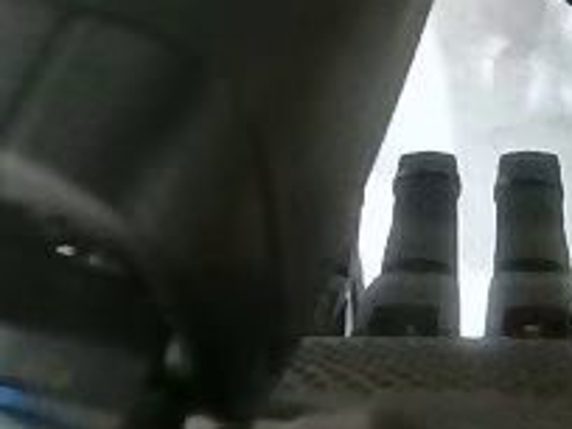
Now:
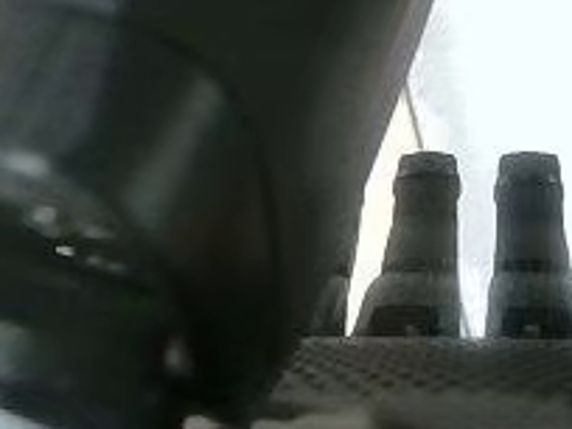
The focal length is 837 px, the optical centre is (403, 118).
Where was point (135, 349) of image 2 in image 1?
on the gripper
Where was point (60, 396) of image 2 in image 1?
on the gripper
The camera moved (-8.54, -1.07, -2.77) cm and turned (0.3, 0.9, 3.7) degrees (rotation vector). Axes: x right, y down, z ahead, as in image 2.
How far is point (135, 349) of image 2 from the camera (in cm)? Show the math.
Match in image 1: it moves with the camera, so can't triangulate
Depth ≈ 5.3 cm
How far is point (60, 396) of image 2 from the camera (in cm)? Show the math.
Match in image 1: it moves with the camera, so can't triangulate
Depth ≈ 5.3 cm
